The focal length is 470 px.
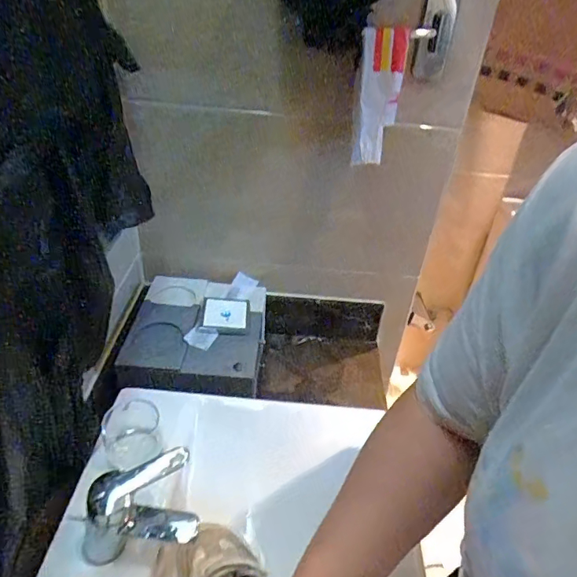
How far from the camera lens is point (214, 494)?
0.661 meters

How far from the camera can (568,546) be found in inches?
8.66

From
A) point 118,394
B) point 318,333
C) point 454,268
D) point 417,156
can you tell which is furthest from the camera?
point 454,268

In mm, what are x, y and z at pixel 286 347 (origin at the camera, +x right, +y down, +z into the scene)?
(-4, 128, 1020)

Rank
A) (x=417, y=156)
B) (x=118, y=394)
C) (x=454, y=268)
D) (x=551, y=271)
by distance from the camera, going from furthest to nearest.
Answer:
(x=454, y=268) → (x=417, y=156) → (x=118, y=394) → (x=551, y=271)

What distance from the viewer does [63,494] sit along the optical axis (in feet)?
1.940

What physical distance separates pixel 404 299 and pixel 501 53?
59.2 centimetres

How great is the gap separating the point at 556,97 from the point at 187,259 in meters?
0.945

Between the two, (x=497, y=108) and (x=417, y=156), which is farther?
(x=497, y=108)

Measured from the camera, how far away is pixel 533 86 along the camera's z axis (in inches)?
43.48

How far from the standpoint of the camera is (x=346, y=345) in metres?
1.055

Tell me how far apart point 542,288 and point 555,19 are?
105.1cm

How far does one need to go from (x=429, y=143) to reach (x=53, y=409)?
2.298 ft

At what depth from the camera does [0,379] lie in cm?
53.7

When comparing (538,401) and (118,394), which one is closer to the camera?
(538,401)

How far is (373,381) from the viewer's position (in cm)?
98.5

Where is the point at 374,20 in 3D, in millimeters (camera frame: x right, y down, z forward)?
(119, -369, 646)

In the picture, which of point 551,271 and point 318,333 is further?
point 318,333

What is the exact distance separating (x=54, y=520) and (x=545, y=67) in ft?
4.226

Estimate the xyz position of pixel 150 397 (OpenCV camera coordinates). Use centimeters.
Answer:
(-21.3, 16.8, 72.2)

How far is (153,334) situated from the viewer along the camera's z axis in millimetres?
834

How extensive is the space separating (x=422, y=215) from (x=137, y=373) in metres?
0.615

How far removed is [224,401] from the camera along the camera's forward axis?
74.1 cm
